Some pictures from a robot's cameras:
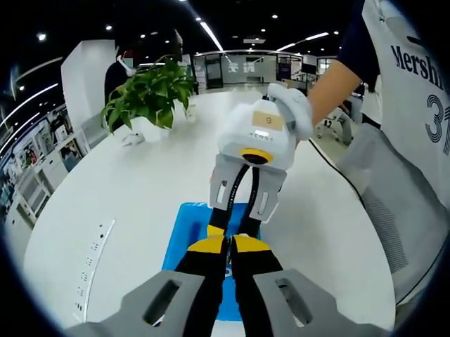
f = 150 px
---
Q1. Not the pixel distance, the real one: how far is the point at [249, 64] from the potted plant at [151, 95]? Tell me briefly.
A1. approx 20.6 ft

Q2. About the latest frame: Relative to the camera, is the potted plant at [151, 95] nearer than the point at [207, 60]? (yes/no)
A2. yes

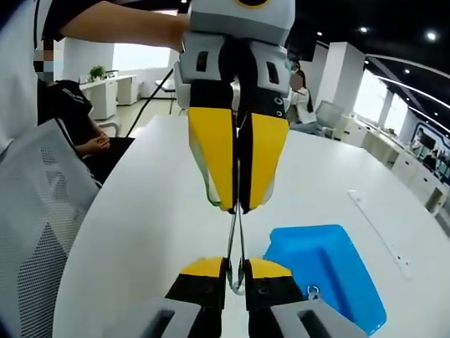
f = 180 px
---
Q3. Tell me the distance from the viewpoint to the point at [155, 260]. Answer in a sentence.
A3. It's roughly 0.6 ft from the lens.

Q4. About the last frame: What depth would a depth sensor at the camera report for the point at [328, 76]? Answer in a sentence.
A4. Its depth is about 10.9 ft.

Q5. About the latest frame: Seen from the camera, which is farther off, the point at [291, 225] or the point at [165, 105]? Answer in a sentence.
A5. The point at [165, 105] is further away.

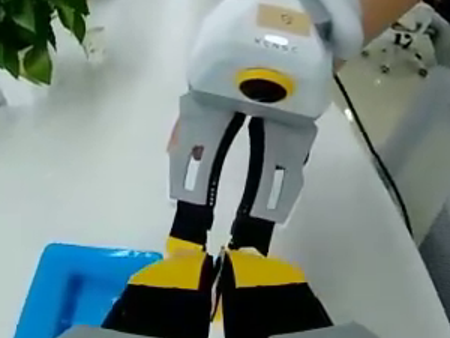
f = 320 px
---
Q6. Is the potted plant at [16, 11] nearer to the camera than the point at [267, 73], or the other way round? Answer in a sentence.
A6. The point at [267, 73] is nearer.

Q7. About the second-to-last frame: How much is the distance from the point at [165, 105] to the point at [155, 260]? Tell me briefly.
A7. Approximately 13.1 ft.

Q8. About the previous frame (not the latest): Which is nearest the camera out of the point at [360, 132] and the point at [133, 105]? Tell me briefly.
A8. the point at [360, 132]

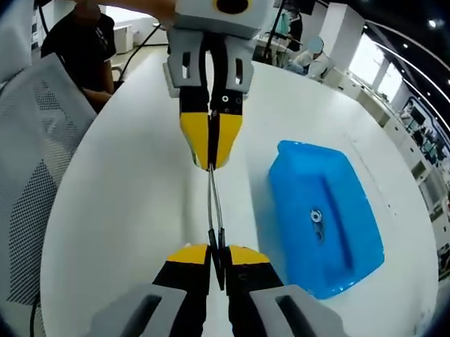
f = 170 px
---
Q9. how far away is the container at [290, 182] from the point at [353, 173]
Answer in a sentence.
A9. The distance is about 0.4 ft.

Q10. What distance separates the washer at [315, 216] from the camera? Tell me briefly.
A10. Estimated at 0.6 ft.

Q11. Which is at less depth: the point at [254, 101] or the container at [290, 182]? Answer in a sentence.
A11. The container at [290, 182] is closer.

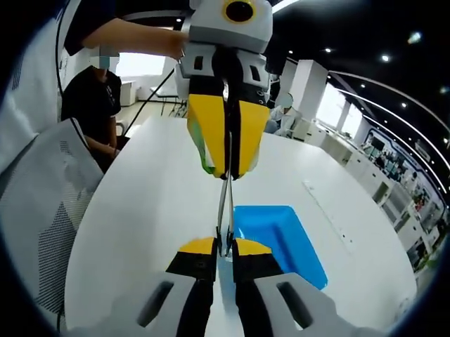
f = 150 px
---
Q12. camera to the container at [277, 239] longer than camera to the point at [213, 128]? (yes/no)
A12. yes

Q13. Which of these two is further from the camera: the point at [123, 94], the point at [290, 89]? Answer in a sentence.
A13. The point at [290, 89] is farther.

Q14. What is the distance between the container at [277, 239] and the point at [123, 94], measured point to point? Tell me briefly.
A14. Somewhere around 14.6 ft.

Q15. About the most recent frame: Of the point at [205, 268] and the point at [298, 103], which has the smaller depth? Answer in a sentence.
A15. The nearer one is the point at [205, 268].

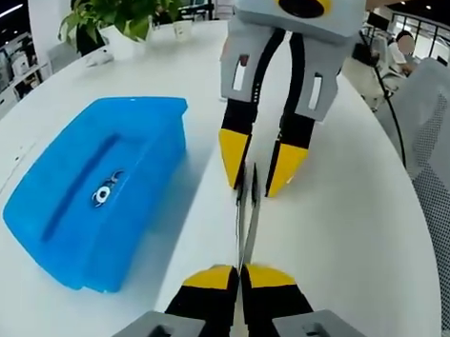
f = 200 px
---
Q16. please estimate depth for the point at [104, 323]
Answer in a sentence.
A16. It's roughly 0.3 ft from the lens.

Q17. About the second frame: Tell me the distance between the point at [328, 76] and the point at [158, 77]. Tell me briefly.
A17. Straight line: 13.5 ft.

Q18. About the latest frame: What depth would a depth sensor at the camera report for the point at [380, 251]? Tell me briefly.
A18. Maybe 0.4 ft.

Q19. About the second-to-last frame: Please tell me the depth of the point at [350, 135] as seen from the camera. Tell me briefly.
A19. Around 12.9 ft.

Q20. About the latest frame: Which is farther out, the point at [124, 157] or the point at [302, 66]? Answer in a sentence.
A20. The point at [124, 157] is the farther one.

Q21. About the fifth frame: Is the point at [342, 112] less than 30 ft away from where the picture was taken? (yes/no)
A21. yes

